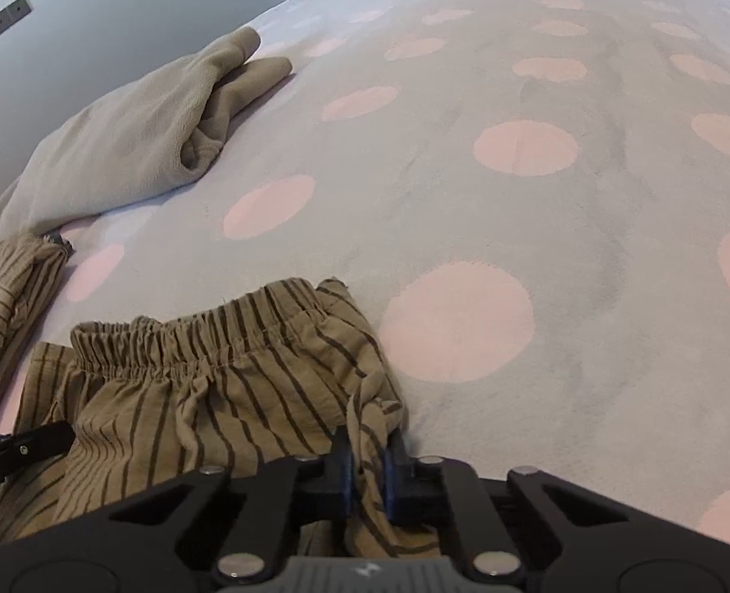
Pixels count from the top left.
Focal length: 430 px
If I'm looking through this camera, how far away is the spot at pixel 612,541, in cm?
Roughly 5.4 centimeters.

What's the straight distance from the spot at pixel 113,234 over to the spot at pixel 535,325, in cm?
Roughly 38.5 centimeters in a straight line.

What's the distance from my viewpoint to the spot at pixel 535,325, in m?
Depth: 0.182 meters.

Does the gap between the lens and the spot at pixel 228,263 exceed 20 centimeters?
yes

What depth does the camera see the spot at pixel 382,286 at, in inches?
8.8 inches or so.

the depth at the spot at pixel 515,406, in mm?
The depth is 162 millimeters.

